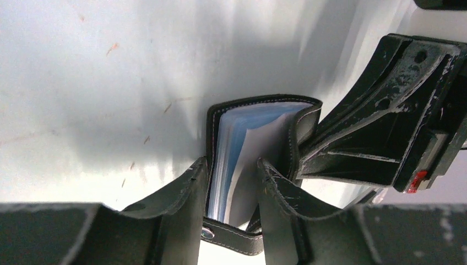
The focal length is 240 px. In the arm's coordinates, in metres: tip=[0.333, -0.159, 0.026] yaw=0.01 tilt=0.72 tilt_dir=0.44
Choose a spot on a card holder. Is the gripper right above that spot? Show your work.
Card holder: at (222, 234)
Spot straight below the gripper: (232, 163)
Error right in the picture ≈ -0.025 m
Error up in the picture ≈ -0.026 m
Picture right, in the arm's axes = (cos(yaw), sin(yaw)) = (cos(0.01), sin(0.01)) = (1.000, 0.010)
Picture up, in the arm's axes = (-sin(yaw), cos(yaw)) = (-0.010, 1.000)
Move = error right · picture right + error up · picture up = -0.025 · (1.000, 0.010) + (-0.026) · (-0.010, 1.000) = (-0.025, -0.026) m
New position = tip + move = (0.333, -0.159) + (-0.025, -0.026) = (0.308, -0.185) m
Distance to move = √((-0.025)² + (-0.026)²) = 0.036 m
Lined up (within 0.02 m)? 0.036 ≥ 0.02, so no
